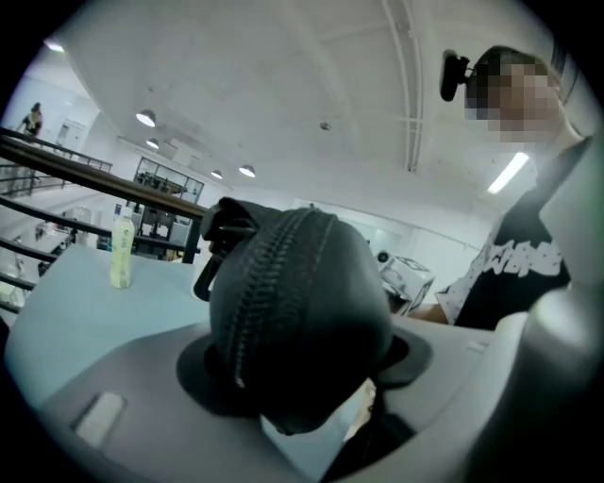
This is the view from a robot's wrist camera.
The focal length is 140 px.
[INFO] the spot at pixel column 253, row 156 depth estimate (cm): 466.9
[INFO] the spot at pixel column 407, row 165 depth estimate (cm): 260.9
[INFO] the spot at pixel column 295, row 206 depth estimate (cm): 477.3
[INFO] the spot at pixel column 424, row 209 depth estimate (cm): 254.9
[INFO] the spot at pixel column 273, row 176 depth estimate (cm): 498.6
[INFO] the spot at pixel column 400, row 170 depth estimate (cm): 285.0
